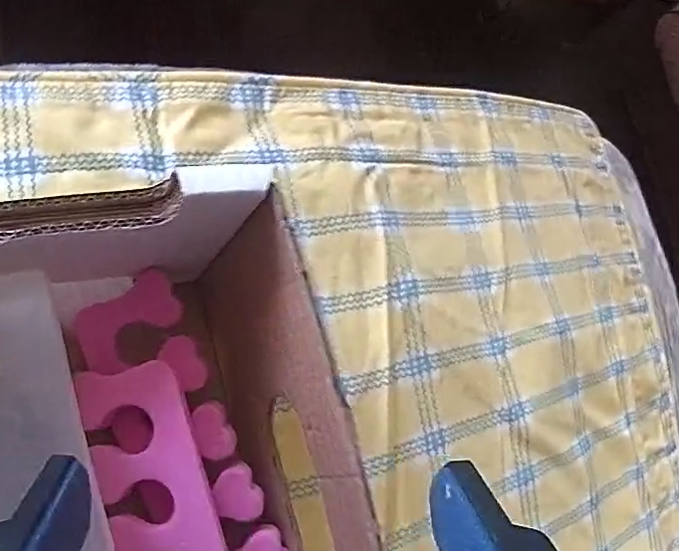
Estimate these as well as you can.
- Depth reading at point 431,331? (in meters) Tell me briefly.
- That's 0.237 meters.
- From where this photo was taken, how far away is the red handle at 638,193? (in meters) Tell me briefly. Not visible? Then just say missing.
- missing
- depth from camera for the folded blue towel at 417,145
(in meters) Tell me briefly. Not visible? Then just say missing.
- missing
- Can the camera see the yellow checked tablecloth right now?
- yes
